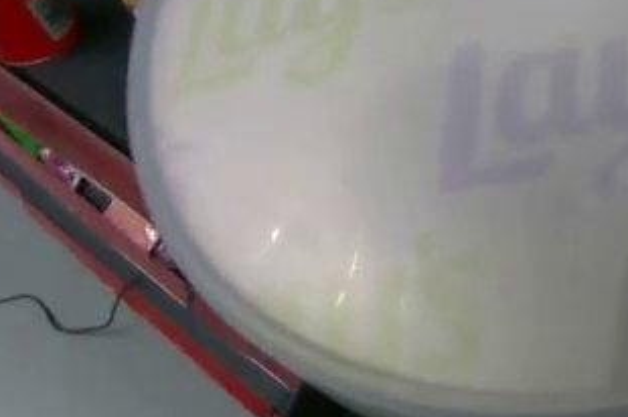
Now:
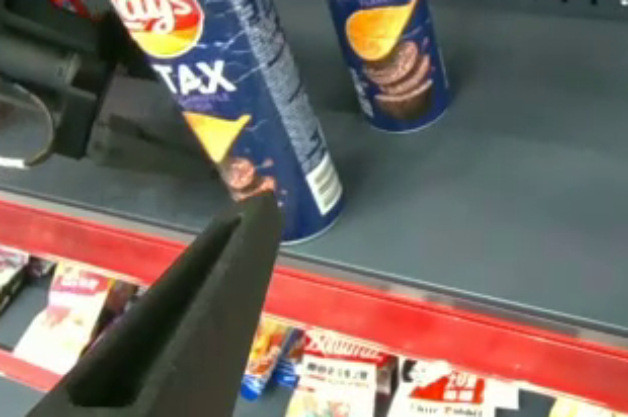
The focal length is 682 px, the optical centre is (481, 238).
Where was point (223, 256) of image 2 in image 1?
on the gripper
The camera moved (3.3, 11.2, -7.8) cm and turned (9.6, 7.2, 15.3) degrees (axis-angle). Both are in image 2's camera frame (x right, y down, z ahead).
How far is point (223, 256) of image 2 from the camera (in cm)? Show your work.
In image 1: it moves with the camera, so can't triangulate
Depth by eye ~ 10.5 cm
